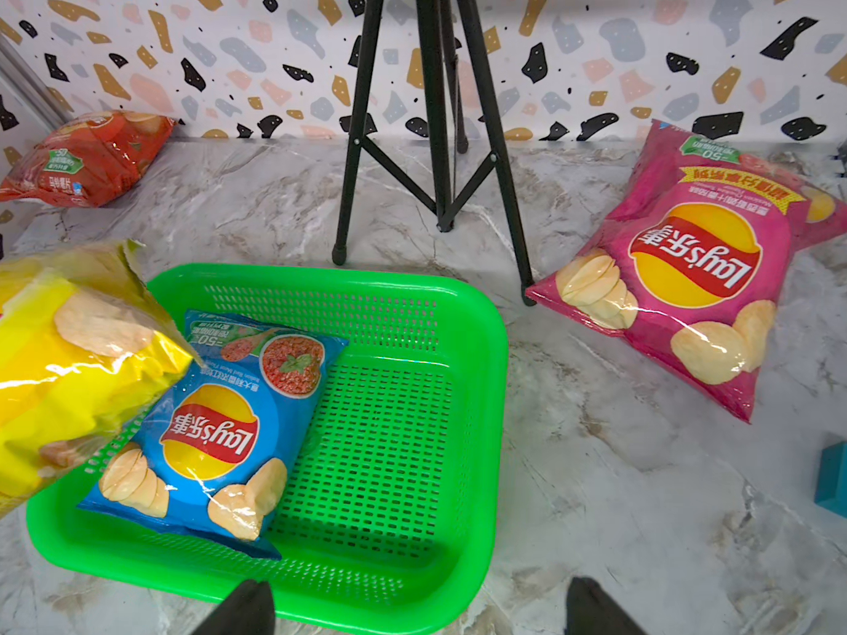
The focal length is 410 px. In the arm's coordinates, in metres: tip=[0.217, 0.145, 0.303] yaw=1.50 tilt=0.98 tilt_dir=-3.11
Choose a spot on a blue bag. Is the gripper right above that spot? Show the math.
Blue bag: at (214, 431)
Spot straight below the gripper: (465, 608)
Error right in the image ≈ -0.208 m
Error up in the image ≈ 0.121 m
Image right, in the arm's axes = (cos(yaw), sin(yaw)) = (cos(1.50), sin(1.50)) = (0.071, 0.997)
Image up, in the arm's axes = (-sin(yaw), cos(yaw)) = (-0.997, 0.071)
Move = error right × image right + error up × image up = -0.208 × (0.071, 0.997) + 0.121 × (-0.997, 0.071) = (-0.135, -0.199) m
Goal = tip + move = (0.217, 0.145) + (-0.135, -0.199) = (0.082, -0.054) m
Distance to move = √((-0.135)² + (-0.199)²) = 0.240 m
Lined up (within 0.02 m)? 0.240 ≥ 0.02, so no
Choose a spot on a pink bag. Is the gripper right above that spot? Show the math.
Pink bag: at (694, 271)
Spot straight below the gripper: (465, 608)
Error right in the image ≈ 0.208 m
Error up in the image ≈ 0.241 m
Image right, in the arm's axes = (cos(yaw), sin(yaw)) = (cos(1.50), sin(1.50)) = (0.071, 0.997)
Image up, in the arm's axes = (-sin(yaw), cos(yaw)) = (-0.997, 0.071)
Move = error right × image right + error up × image up = 0.208 × (0.071, 0.997) + 0.241 × (-0.997, 0.071) = (-0.226, 0.224) m
Goal = tip + move = (0.217, 0.145) + (-0.226, 0.224) = (-0.009, 0.369) m
Distance to move = √((-0.226)² + 0.224²) = 0.318 m
Lined up (within 0.02 m)? 0.318 ≥ 0.02, so no
